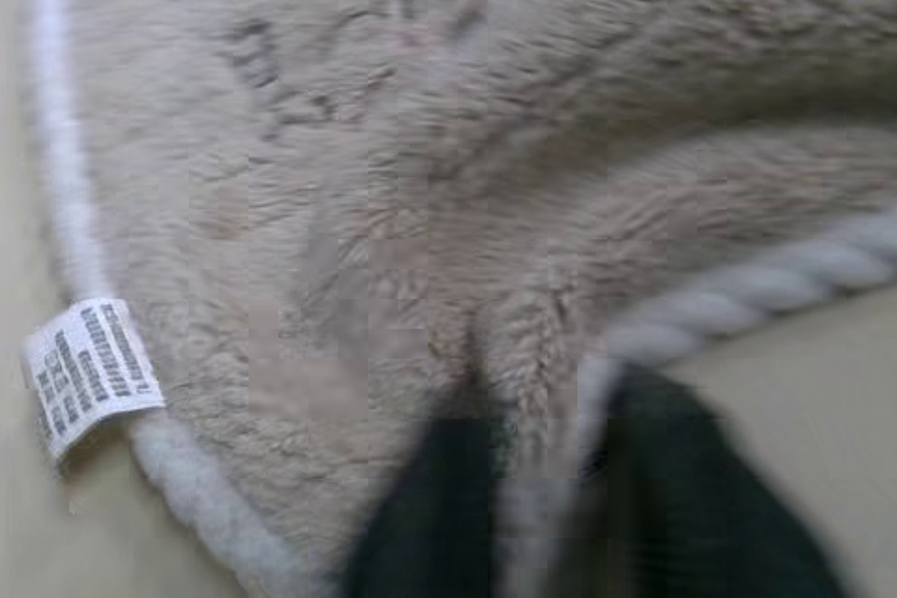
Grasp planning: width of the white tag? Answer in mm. 16 mm.
